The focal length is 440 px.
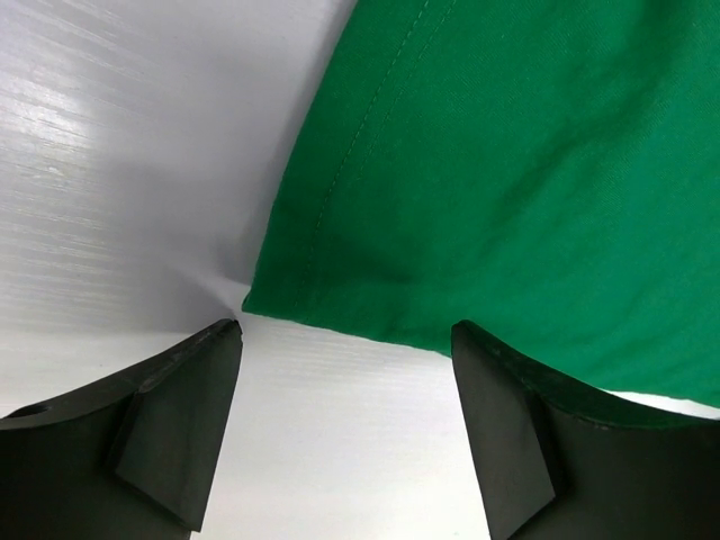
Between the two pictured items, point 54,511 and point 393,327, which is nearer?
point 54,511

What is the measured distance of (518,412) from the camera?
0.087 meters

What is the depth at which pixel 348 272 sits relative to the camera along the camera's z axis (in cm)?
14.5

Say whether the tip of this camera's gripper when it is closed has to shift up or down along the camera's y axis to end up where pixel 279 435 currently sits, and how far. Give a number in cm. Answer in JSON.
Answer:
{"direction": "down", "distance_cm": 5.0}

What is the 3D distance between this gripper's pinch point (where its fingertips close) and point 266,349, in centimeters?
3.1

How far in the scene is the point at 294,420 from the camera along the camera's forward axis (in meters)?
0.180

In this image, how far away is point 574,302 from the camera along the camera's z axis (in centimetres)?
18.3

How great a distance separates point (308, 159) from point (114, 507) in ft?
0.295

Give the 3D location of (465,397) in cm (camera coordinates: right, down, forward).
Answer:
(3.0, 3.6, 13.1)

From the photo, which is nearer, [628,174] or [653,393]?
[628,174]

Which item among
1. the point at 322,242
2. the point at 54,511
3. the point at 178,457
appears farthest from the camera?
the point at 322,242

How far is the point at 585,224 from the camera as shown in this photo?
160 millimetres

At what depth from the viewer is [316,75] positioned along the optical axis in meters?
0.110

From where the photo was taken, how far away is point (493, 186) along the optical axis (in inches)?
5.52

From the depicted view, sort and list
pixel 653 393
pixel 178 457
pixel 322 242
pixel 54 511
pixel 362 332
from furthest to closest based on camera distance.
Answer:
pixel 653 393 → pixel 362 332 → pixel 322 242 → pixel 178 457 → pixel 54 511

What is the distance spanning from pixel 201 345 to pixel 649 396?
264mm

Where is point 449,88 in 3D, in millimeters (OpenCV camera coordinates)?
(23, -51, 119)

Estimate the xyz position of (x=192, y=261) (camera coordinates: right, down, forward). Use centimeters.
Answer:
(-5.0, -0.4, 12.9)

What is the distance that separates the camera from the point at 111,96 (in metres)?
0.100

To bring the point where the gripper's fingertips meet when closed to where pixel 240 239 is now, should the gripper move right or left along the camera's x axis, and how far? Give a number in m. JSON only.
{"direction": "left", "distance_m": 0.030}

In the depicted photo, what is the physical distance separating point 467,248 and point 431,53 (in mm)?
65

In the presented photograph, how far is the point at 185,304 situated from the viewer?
136 mm

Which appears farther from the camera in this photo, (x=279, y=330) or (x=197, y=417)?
(x=279, y=330)

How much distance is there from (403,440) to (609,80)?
6.59 inches

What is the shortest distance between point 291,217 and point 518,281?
0.299 ft

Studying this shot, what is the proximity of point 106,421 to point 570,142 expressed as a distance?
142mm

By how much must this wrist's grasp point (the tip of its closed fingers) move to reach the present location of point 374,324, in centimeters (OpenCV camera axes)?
(1.0, 0.1, 1.1)
